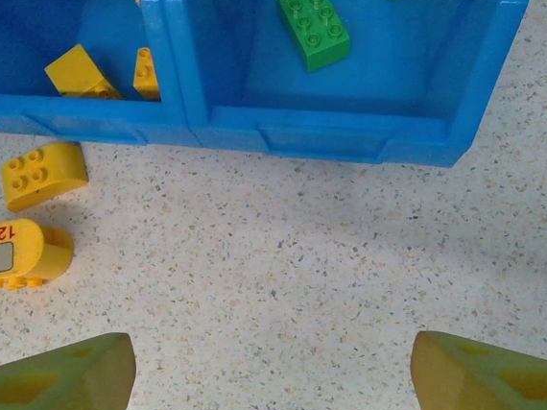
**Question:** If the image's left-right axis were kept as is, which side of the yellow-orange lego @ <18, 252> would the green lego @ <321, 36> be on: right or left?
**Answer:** Right

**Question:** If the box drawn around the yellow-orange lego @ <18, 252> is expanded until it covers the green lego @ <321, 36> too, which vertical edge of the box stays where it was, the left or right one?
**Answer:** Left

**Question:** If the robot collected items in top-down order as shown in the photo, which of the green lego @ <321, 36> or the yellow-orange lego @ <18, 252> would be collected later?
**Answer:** The yellow-orange lego

